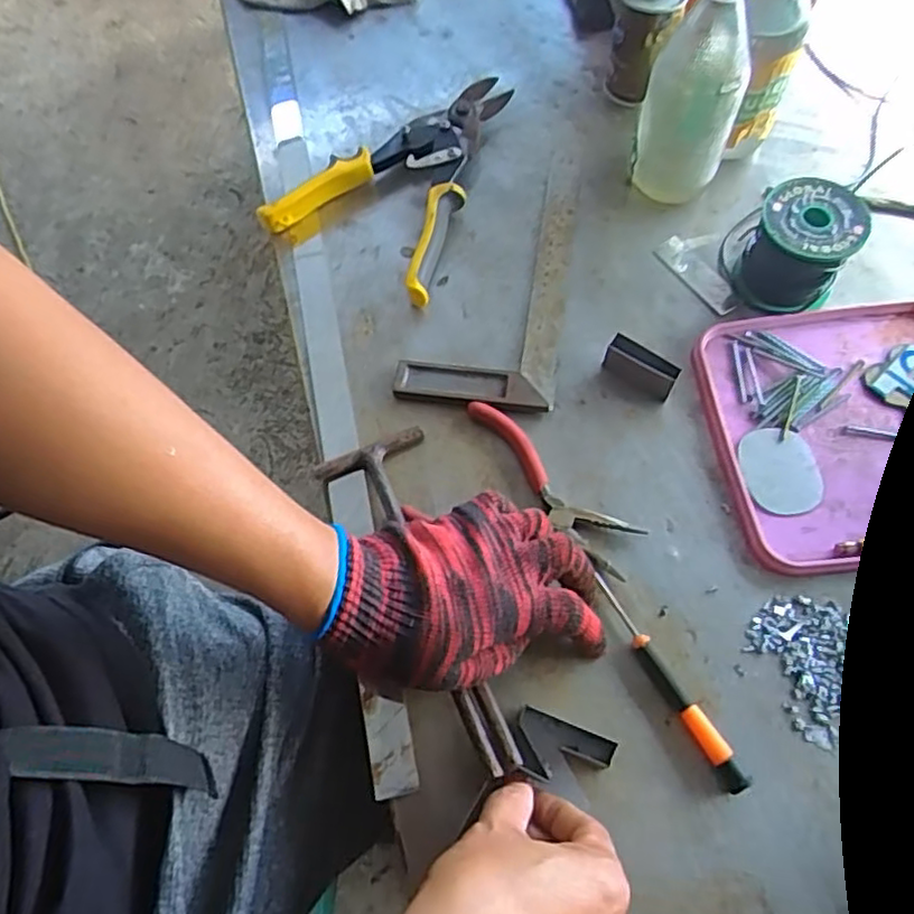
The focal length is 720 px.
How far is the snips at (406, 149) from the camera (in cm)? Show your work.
Edge pixels: (513, 88), (407, 294)
Real size ≈ 19.1 cm
Size in pixels = √((513 - 407)² + (294 - 88)²) = 232 px
Distance = focal length · real size / size in pixels = 720 · 19.1 / 232 = 59.3 cm
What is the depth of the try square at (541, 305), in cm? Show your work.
Edge pixels: (560, 154), (528, 412)
Real size ≈ 20.1 cm
Size in pixels = √((560 - 528)² + (412 - 154)²) = 260 px
Distance = focal length · real size / size in pixels = 720 · 20.1 / 260 = 55.7 cm
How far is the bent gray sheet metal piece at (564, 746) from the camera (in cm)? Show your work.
Edge pixels: (513, 722), (611, 763)
Real size ≈ 5.9 cm
Size in pixels = √((611 - 513)² + (763 - 722)²) = 106 px
Distance = focal length · real size / size in pixels = 720 · 5.9 / 106 = 40.1 cm
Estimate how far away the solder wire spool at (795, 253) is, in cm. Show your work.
Edge pixels: (850, 188), (741, 302)
Real size ≈ 11.4 cm
Size in pixels = √((850 - 741)² + (302 - 188)²) = 158 px
Distance = focal length · real size / size in pixels = 720 · 11.4 / 158 = 51.9 cm
